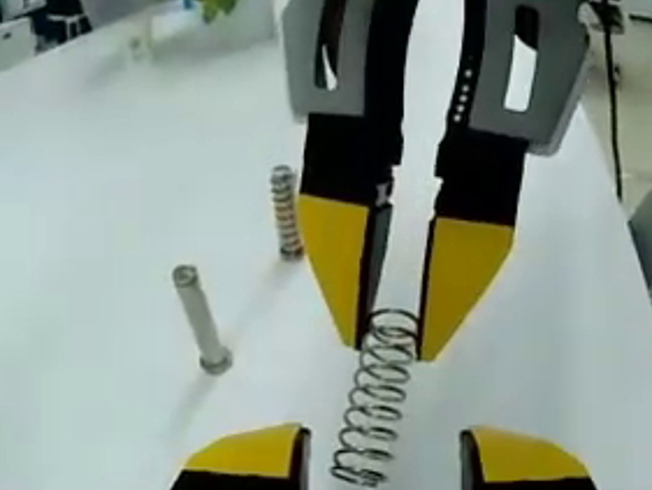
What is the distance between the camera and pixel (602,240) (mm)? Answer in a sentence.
The distance from the camera to pixel (602,240) is 279 millimeters.

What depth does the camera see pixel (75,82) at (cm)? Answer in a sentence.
From the lens, pixel (75,82) is about 73.5 centimeters away.

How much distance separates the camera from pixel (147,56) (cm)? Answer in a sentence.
Relative to the camera, pixel (147,56) sits at a depth of 76.7 centimeters.

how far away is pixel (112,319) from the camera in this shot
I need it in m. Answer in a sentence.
Pixel (112,319) is at a depth of 0.267 meters.

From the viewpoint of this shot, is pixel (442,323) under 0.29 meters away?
yes

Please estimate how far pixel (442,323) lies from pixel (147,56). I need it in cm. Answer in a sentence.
A straight line from pixel (442,323) to pixel (147,56) would be 79.9 centimeters long.

